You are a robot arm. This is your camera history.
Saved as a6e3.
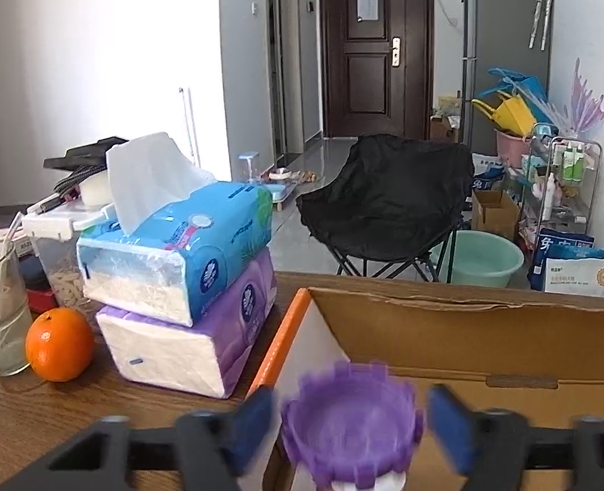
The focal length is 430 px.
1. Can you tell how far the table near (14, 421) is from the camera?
Around 27.1 centimetres.
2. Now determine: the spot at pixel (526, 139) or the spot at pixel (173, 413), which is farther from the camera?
The spot at pixel (526, 139), it's more distant.
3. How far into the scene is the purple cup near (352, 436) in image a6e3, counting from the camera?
Depth: 13.2 centimetres.
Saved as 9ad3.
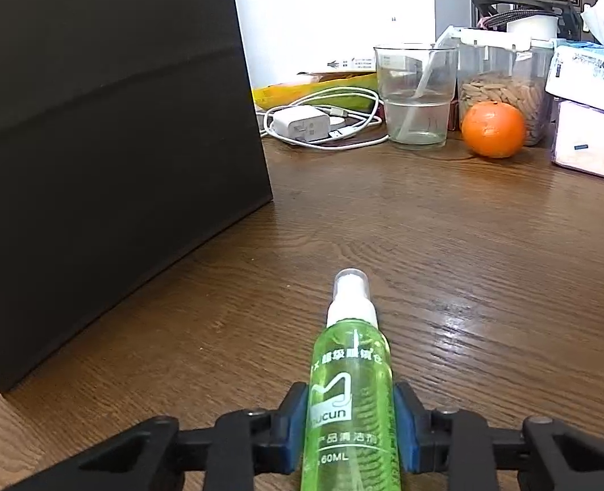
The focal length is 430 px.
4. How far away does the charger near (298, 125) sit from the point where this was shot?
About 45.4 centimetres from the camera.
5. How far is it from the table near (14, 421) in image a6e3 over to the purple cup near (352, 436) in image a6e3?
About 30.4 centimetres, straight-line.
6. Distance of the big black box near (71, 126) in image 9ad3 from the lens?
Roughly 20.8 centimetres from the viewpoint.
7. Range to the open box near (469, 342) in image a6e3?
Roughly 27.3 centimetres.
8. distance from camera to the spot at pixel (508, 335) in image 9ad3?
Estimated at 18.8 centimetres.
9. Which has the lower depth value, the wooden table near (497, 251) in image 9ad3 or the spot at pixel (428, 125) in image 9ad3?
Pretty sure it's the wooden table near (497, 251) in image 9ad3.
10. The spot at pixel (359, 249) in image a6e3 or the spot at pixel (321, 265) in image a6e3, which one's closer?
The spot at pixel (359, 249) in image a6e3 is closest.
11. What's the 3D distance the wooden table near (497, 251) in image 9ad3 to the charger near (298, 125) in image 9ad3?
It's about 27.6 centimetres.
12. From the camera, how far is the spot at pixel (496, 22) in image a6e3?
That's 223.6 centimetres.
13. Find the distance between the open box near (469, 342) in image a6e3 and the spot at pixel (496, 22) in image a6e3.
Roughly 270.6 centimetres in a straight line.
